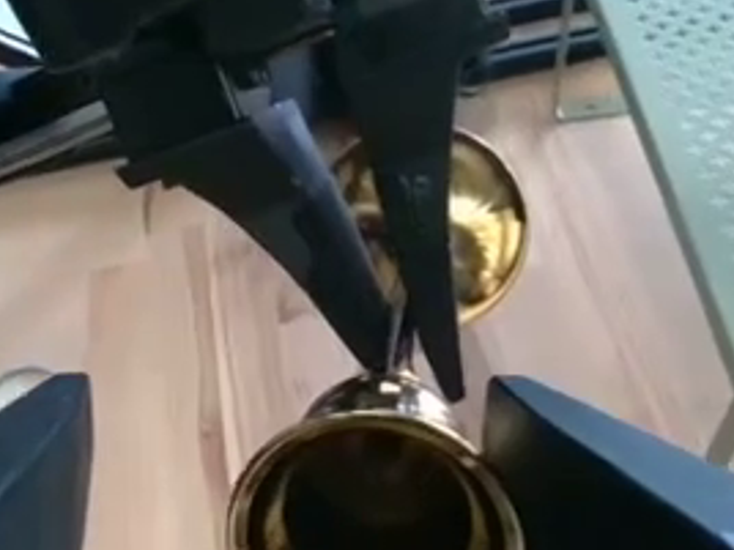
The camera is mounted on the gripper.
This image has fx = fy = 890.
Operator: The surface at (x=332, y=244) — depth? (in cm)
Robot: 18.5 centimetres
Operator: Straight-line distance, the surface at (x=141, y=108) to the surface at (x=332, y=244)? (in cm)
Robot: 4.8 centimetres
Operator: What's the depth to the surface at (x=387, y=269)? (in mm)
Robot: 202 millimetres
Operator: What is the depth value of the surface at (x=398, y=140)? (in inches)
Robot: 6.9 inches
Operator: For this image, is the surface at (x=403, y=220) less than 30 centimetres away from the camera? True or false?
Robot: true
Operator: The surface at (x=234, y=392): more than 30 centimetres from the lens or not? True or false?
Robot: true
